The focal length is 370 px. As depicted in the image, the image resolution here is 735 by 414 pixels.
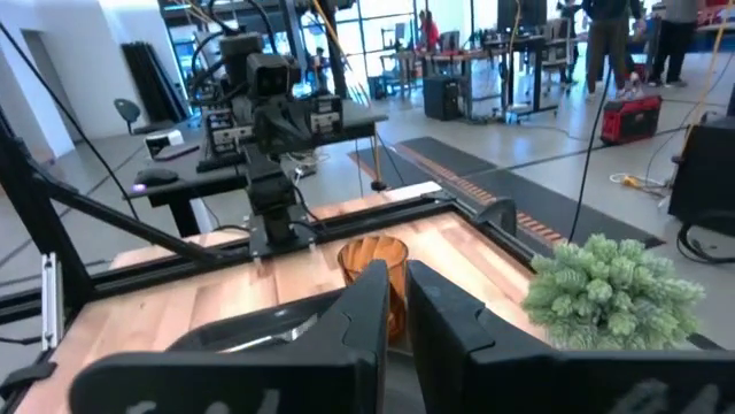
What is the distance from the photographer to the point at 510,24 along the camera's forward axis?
4.131m

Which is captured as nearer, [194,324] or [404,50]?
[194,324]

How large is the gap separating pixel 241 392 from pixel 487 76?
522.1 centimetres

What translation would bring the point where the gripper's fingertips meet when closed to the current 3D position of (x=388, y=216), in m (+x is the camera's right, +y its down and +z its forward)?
(0.042, -0.003, 0.691)

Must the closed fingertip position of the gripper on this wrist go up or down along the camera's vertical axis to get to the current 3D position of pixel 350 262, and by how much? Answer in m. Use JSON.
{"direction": "down", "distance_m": 0.054}

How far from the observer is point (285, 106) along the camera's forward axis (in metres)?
0.496

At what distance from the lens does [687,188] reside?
204.2 cm

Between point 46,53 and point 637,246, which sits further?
point 46,53

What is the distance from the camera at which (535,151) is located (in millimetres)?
3464

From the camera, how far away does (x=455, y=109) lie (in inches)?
188.02

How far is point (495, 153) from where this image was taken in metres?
3.535

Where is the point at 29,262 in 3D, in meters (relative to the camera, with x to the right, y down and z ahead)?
(-2.442, 0.389, 2.683)

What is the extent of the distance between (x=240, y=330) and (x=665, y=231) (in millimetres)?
2471

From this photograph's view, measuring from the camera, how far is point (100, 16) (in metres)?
4.612

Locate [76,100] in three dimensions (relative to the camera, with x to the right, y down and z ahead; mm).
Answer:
(-3844, -1450, 4913)

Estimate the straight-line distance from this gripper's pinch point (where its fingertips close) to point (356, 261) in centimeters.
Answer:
40.6

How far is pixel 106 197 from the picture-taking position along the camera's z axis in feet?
11.931

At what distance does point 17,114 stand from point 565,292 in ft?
20.749

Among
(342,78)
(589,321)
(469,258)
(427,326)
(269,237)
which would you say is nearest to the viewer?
(427,326)

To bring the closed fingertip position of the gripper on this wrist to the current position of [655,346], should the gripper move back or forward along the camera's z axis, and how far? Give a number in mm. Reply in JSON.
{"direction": "forward", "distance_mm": 233}

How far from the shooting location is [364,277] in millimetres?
90

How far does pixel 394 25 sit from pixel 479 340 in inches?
228.51

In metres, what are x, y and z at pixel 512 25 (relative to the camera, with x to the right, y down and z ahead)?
(1.622, -2.002, 4.034)

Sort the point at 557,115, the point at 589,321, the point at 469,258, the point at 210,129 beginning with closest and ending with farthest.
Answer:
1. the point at 589,321
2. the point at 210,129
3. the point at 469,258
4. the point at 557,115

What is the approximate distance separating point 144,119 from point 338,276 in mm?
5369

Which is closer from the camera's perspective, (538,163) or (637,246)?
(637,246)

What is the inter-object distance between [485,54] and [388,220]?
4256mm
